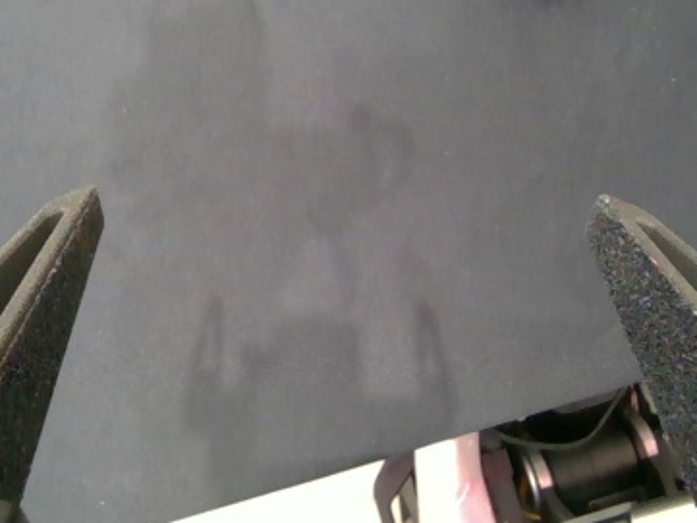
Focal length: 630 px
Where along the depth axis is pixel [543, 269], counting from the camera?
13.4 inches
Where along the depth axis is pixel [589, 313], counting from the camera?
13.5 inches
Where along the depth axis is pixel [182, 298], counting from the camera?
12.7 inches
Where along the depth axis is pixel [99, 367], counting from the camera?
12.5 inches
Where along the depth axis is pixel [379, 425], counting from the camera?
13.0 inches
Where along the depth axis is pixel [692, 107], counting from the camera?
13.8 inches
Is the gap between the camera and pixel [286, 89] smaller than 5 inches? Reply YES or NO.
NO
